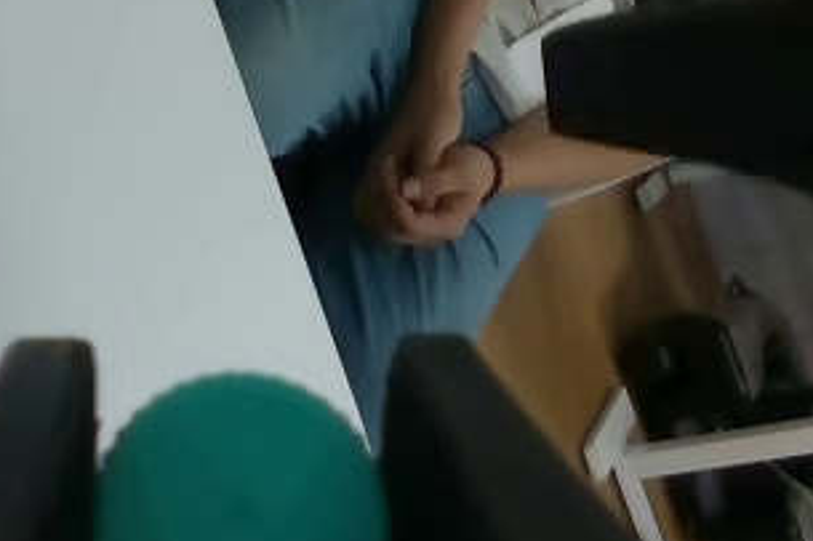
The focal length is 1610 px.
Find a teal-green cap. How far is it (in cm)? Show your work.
Location: (241, 499)
Edges: (97, 530), (385, 530)
Size in pixels = 385 - 97 = 288 px
True size ~ 2.0 cm
Distance from the camera = focal length * true size / size in pixels = 1610 * 2.0 / 288 = 11.2 cm
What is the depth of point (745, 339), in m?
3.308
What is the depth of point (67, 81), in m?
0.564
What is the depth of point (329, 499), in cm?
11.0
